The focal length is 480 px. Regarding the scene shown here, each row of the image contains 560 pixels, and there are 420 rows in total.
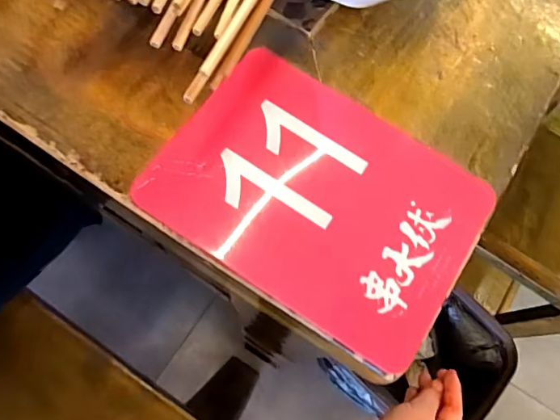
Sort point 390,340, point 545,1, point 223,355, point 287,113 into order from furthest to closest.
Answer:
point 223,355
point 545,1
point 287,113
point 390,340

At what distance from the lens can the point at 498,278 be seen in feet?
2.869

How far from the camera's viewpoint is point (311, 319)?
0.160 metres

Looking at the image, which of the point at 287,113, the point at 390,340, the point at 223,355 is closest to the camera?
the point at 390,340

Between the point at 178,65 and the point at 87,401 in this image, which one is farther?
the point at 87,401

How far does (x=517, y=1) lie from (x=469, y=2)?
0.080 feet

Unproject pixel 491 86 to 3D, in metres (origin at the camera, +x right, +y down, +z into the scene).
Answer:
(0.086, -0.051, 0.191)

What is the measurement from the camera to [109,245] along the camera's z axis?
871mm

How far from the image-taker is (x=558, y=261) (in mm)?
605

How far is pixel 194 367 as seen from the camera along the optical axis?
0.870m

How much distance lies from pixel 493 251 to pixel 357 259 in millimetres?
490

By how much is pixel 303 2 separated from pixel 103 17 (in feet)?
0.259

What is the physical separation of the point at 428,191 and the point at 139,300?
31.08 inches

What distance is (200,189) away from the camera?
17.1 cm

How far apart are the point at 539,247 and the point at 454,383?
9.89 inches

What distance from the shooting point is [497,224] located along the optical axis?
60.0 cm

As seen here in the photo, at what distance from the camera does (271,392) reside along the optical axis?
863mm

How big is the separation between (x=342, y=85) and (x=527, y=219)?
0.527m

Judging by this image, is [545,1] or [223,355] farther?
[223,355]

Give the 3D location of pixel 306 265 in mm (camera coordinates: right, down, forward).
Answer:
(9, 19, 165)

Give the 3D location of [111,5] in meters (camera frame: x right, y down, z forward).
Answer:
(-0.065, -0.079, 0.190)

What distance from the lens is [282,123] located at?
0.180m

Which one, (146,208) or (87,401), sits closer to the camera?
(146,208)
